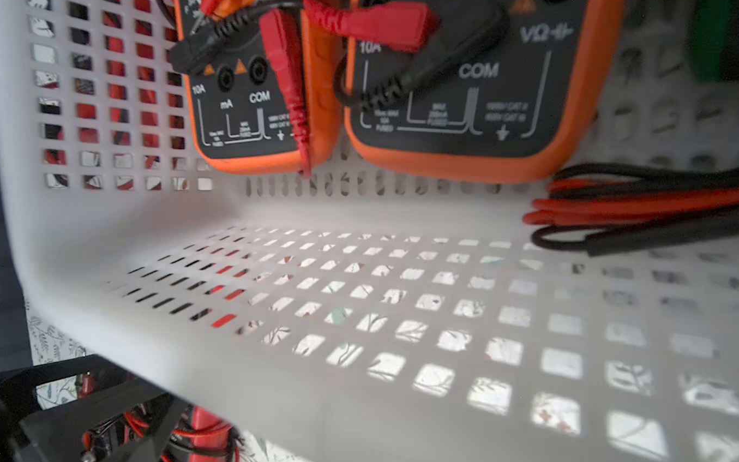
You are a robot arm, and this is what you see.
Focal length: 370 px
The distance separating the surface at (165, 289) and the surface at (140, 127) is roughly 4.2 in.
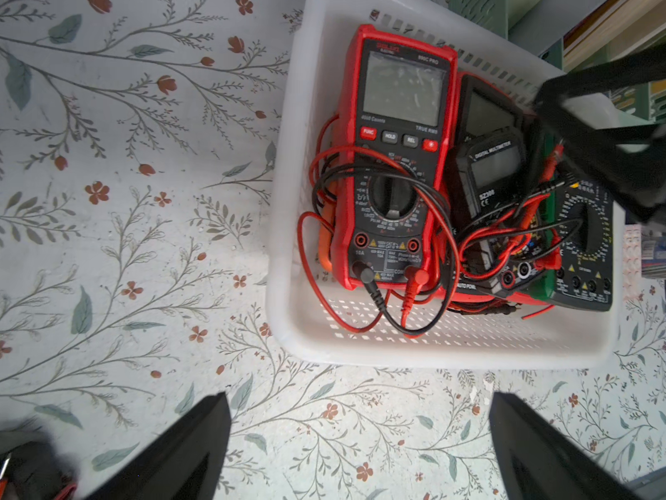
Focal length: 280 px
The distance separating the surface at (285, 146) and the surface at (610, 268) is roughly 12.0 in.
